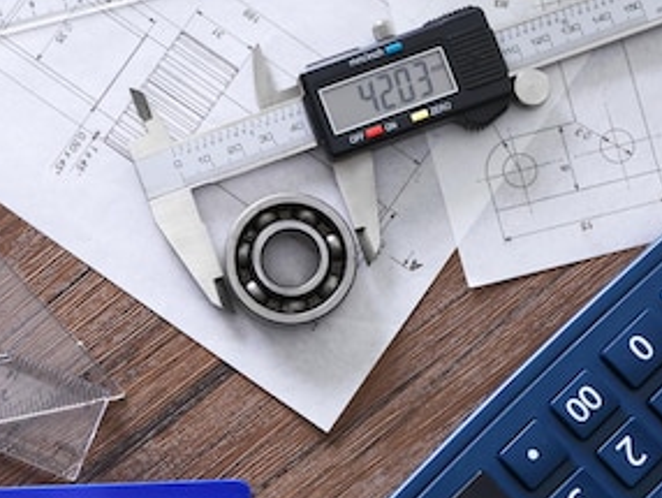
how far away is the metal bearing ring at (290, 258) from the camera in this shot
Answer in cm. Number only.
69.4
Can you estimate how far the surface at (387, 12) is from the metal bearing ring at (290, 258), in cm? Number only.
8.4
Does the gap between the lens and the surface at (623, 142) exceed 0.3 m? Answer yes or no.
yes
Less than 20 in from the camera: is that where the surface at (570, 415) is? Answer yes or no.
no
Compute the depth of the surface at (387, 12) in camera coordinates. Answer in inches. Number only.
27.7
